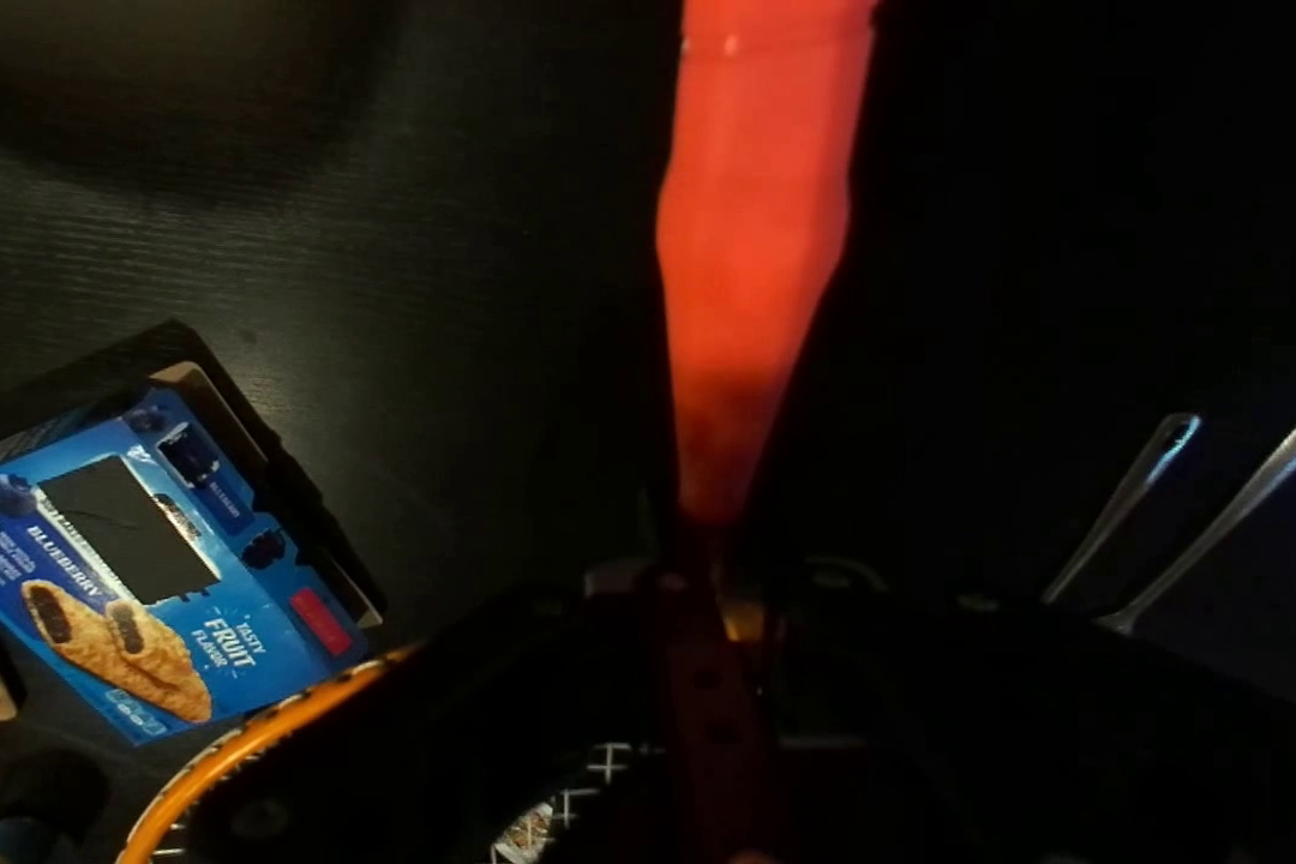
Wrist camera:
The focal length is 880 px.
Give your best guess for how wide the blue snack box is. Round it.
approximately 0.20 m
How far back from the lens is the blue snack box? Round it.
approximately 0.44 m
